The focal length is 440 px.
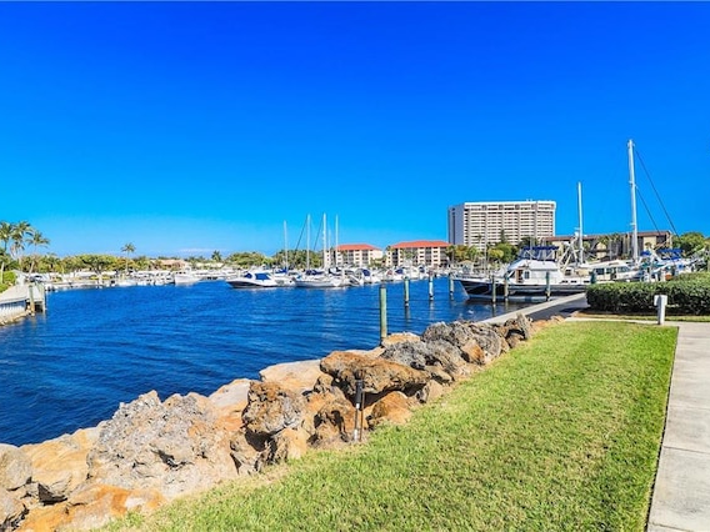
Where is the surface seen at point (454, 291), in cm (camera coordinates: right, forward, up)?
(1199, 5239, -312)

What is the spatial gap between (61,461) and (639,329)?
45.2ft

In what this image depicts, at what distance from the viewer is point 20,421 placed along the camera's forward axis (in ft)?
40.6

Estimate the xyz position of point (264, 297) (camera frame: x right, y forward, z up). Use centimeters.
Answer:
(-1043, 5098, -373)

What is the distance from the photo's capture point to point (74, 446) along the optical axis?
6185 mm

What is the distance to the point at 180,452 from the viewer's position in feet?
16.5

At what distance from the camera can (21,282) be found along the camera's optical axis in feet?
213

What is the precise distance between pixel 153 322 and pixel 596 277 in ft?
111

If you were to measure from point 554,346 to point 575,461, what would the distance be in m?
6.53

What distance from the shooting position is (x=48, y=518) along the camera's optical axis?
434 cm

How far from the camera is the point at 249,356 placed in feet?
63.3

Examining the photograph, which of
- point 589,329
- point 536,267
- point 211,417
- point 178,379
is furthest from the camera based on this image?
point 536,267

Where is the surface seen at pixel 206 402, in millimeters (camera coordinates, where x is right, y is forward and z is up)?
(-2281, 6831, -2120)

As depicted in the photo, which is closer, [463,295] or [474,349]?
[474,349]

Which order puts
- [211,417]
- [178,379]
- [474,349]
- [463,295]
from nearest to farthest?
[211,417] < [474,349] < [178,379] < [463,295]

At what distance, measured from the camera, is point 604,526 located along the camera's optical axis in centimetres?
353

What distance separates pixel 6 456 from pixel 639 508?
6011 mm

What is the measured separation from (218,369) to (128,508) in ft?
43.5

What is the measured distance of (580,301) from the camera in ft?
72.6

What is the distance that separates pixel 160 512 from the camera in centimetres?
431

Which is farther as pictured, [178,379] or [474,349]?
[178,379]

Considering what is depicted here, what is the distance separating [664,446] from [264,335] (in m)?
21.8

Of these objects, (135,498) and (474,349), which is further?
(474,349)
